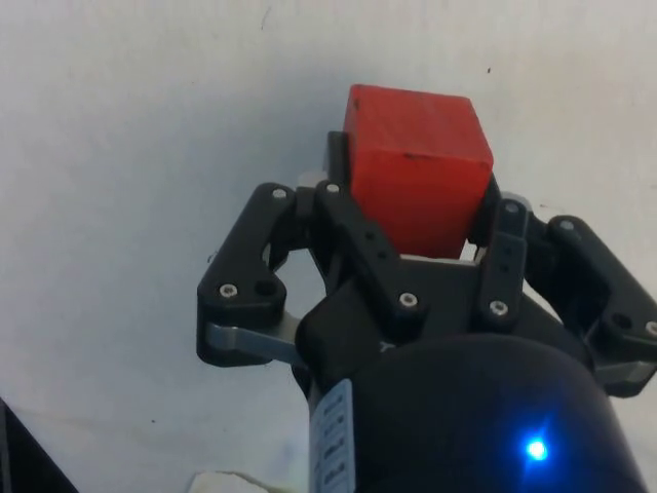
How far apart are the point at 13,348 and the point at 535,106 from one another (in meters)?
0.431

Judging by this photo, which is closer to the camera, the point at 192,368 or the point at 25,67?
the point at 25,67

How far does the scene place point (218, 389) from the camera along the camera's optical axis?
0.540 m

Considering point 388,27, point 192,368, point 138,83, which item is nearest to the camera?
point 388,27

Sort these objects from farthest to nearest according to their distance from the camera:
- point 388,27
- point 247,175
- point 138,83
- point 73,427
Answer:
point 73,427, point 247,175, point 138,83, point 388,27

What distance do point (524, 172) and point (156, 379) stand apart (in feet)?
1.116

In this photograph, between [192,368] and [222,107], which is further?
[192,368]

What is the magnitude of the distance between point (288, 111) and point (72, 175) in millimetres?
146

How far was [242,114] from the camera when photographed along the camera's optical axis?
36.7 cm

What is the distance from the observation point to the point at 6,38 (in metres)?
0.340

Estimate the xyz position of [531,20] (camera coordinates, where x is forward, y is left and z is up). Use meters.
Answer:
(0.330, -0.105, 0.125)

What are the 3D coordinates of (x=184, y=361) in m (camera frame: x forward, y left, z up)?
(0.515, 0.120, -0.085)

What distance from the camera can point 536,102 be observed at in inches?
14.20

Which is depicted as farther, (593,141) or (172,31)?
(593,141)

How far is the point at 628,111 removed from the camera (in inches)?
14.35

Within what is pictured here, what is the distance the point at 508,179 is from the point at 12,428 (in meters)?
0.486

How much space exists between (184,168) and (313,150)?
83 mm

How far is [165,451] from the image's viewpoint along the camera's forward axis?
60.1 cm

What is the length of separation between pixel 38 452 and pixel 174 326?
23.9 centimetres

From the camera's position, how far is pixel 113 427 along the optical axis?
578 mm

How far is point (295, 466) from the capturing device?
0.607m

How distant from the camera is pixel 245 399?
54.7 cm

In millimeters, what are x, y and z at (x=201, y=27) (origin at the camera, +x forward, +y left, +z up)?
(335, 69, 123)
